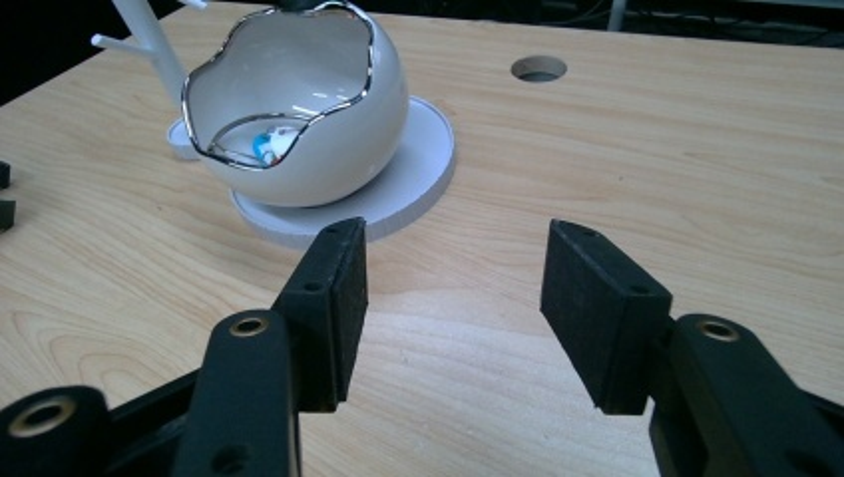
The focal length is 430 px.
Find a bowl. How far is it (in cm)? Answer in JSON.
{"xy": [293, 98], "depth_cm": 31.0}
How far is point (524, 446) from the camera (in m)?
0.19
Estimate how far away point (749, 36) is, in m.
1.62
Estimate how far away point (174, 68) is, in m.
0.33
